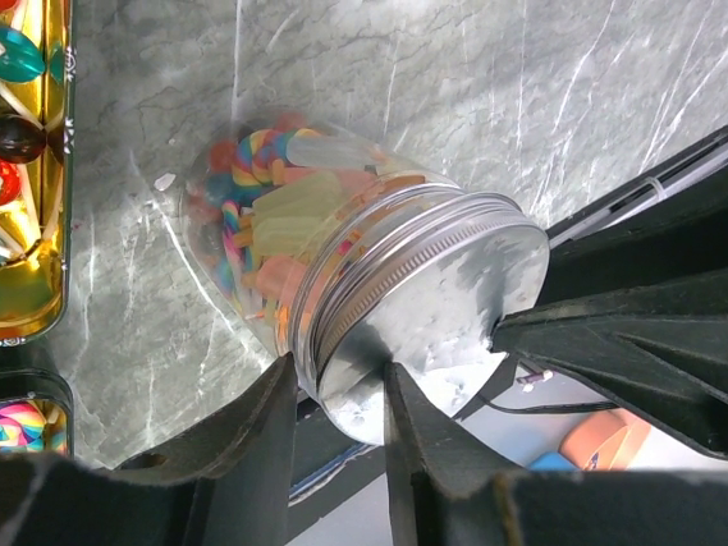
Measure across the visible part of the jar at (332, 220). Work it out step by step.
Real span ≈ 13.8 cm
Endpoints: (233, 121), (488, 376)
Span in pixels = √((488 - 233)² + (376 - 121)²) = 361 px
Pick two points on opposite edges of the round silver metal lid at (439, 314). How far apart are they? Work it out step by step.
Real span ≈ 8.0 cm
Endpoints: (339, 426), (526, 219)
Span in pixels = √((526 - 339)² + (426 - 219)²) = 279 px
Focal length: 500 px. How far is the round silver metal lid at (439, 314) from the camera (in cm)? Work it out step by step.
Depth = focal length × real span / span in pixels = 500 × 8.0 / 279 = 14.3 cm
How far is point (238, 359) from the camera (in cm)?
26.0
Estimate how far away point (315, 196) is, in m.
0.152
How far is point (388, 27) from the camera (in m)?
0.214
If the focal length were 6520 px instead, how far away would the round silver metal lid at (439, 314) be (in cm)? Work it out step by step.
Depth = focal length × real span / span in pixels = 6520 × 8.0 / 279 = 187.0 cm
